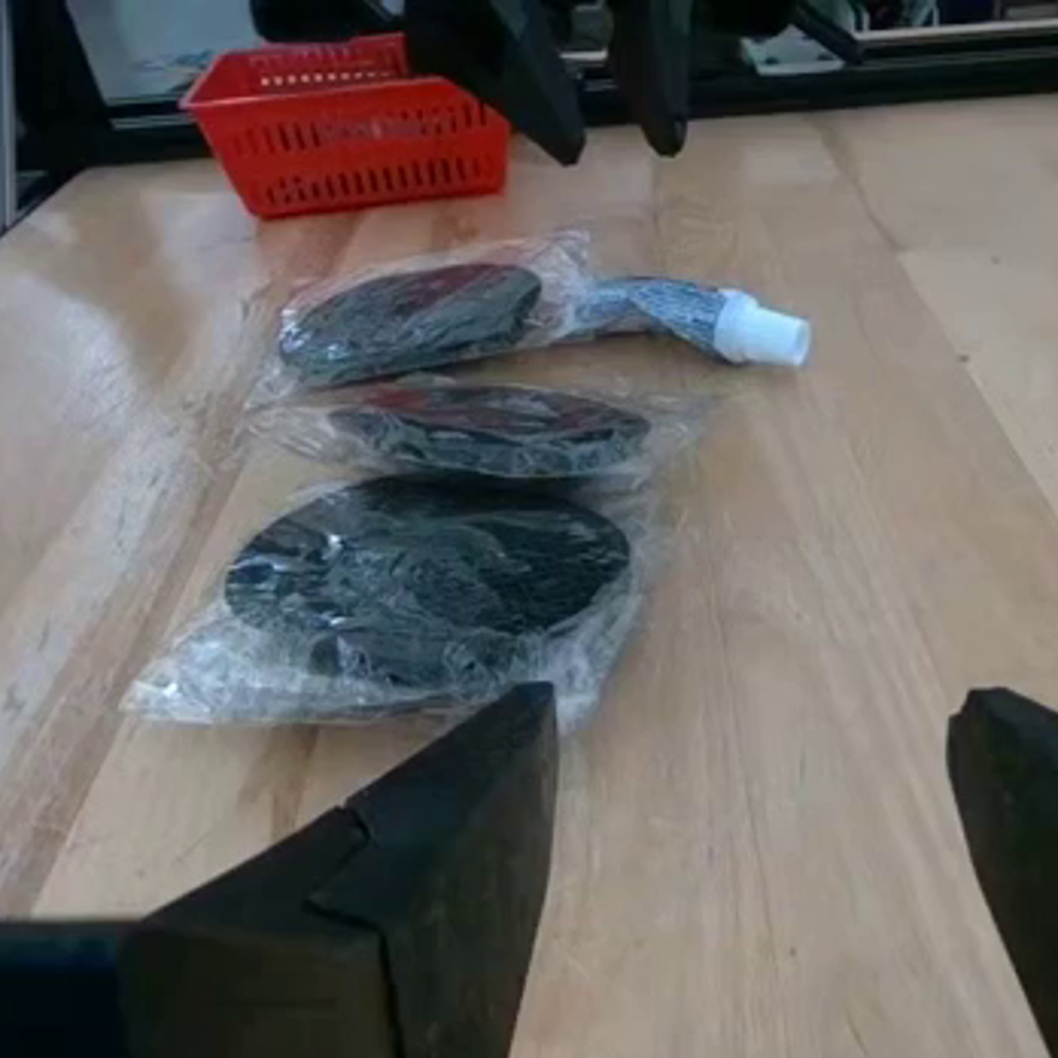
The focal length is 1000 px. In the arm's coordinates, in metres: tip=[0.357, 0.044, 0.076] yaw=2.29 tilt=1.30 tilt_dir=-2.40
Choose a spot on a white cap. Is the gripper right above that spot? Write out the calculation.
White cap: pixel (764, 332)
Spot straight below the gripper: below the image
Gap right in the image: about 0.021 m
Gap up in the image: about 0.232 m
Image right, in the arm's axes = (cos(yaw), sin(yaw)) = (cos(2.29), sin(2.29)) = (-0.659, 0.752)
Image up, in the arm's axes = (-sin(yaw), cos(yaw)) = (-0.752, -0.659)
Move = gap right * image right + gap up * image up = 0.021 * (-0.659, 0.752) + 0.232 * (-0.752, -0.659) = (-0.188, -0.137) m
New position = tip + move = (0.357, 0.044) + (-0.188, -0.137) = (0.169, -0.093) m
Length of the move = sqrt((-0.188)^2 + (-0.137)^2) = 0.233 m
Lined up (within 0.02 m)? 0.233 >= 0.02, so no
